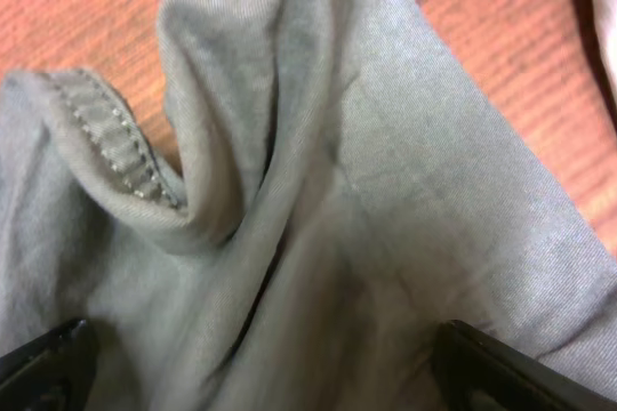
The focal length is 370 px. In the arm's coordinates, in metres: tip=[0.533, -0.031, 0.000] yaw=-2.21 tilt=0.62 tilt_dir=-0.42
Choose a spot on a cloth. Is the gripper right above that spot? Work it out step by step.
Cloth: at (363, 218)
Spot straight below the gripper: (266, 338)
Offset right in the image ≈ 0.026 m
Offset up in the image ≈ 0.032 m
Image right, in the arm's axes = (cos(yaw), sin(yaw)) = (cos(-2.21), sin(-2.21)) = (-0.597, -0.803)
Image up, in the arm's axes = (-sin(yaw), cos(yaw)) = (0.803, -0.597)
Move = offset right × image right + offset up × image up = 0.026 × (-0.597, -0.803) + 0.032 × (0.803, -0.597) = (0.010, -0.040) m
Target = tip + move = (0.533, -0.031) + (0.010, -0.040) = (0.543, -0.071) m
Distance to move = √(0.010² + (-0.040)²) = 0.041 m
Lined up (within 0.02 m)? 0.041 ≥ 0.02, so no
